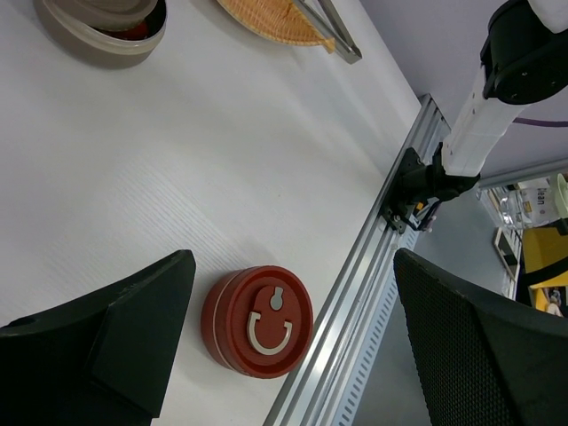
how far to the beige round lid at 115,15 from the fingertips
About 30.4 cm

